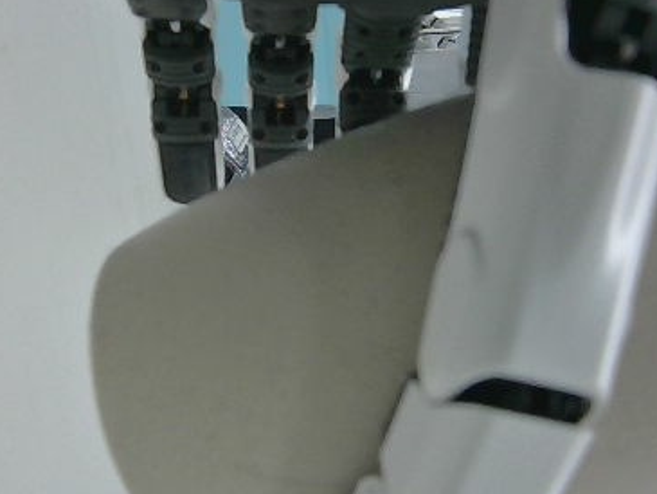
Of the spot at (x=569, y=417) and the spot at (x=301, y=96), the one sitting further away is the spot at (x=301, y=96).
Looking at the spot at (x=326, y=244) and the spot at (x=189, y=91), what sits nearer the lens is the spot at (x=326, y=244).
Between the spot at (x=134, y=280) and the spot at (x=557, y=449), the one closer to the camera is the spot at (x=557, y=449).
Relative to the camera, the spot at (x=81, y=264) sits at a depth of 15.6 in.
